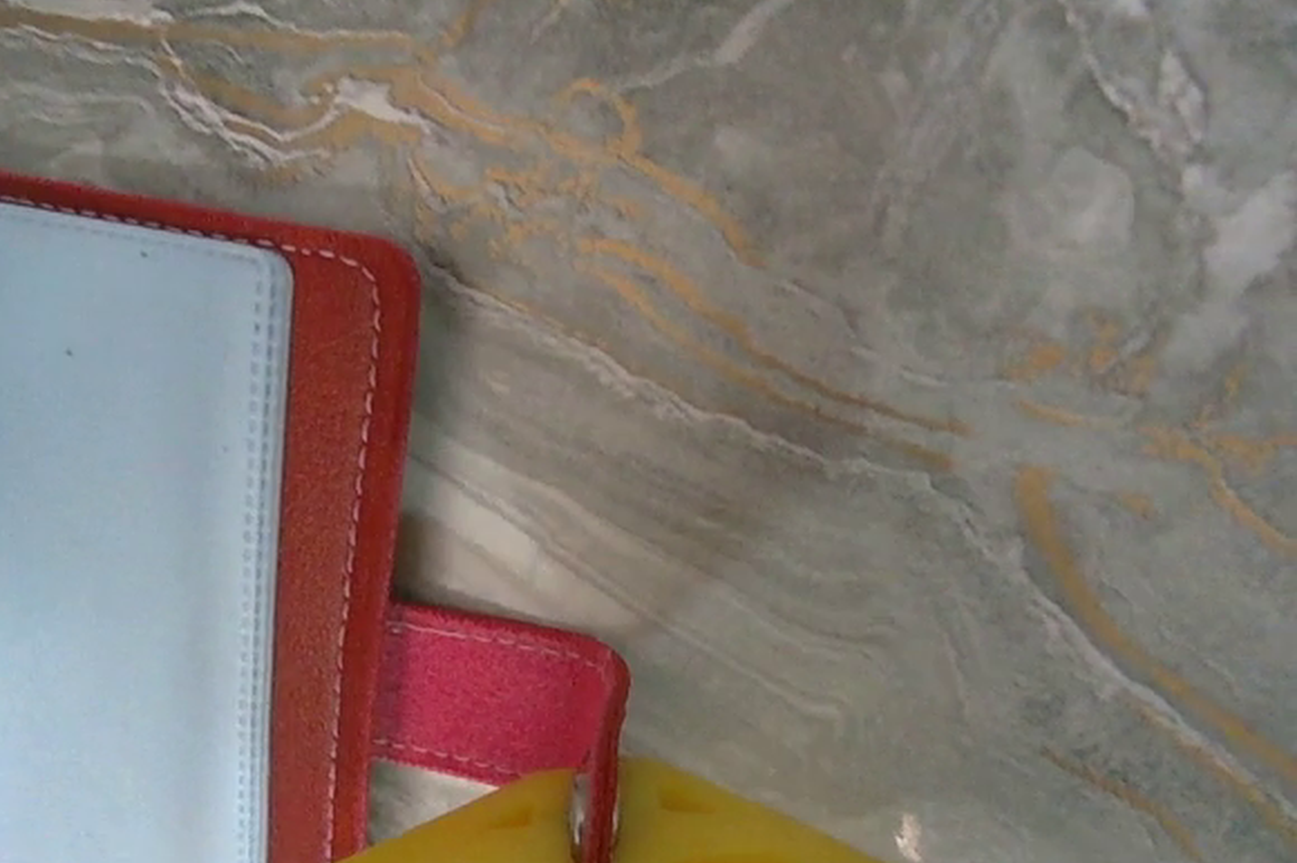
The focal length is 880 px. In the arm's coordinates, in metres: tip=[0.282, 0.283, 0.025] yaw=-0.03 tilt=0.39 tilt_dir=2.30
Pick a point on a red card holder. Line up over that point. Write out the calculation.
Red card holder: at (459, 694)
Spot straight below the gripper: (615, 770)
Error right in the picture: about -0.018 m
Error up in the picture: about 0.008 m
Picture right, in the arm's axes = (cos(yaw), sin(yaw)) = (cos(-0.03), sin(-0.03)) = (1.000, -0.030)
Picture up, in the arm's axes = (-sin(yaw), cos(yaw)) = (0.030, 1.000)
Move = error right * picture right + error up * picture up = -0.018 * (1.000, -0.030) + 0.008 * (0.030, 1.000) = (-0.018, 0.009) m
Target = tip + move = (0.282, 0.283) + (-0.018, 0.009) = (0.264, 0.292) m
Length of the move = sqrt((-0.018)^2 + 0.009^2) = 0.02012 m
Lined up before the move (within 0.02 m)? 0.02012 >= 0.02, so no
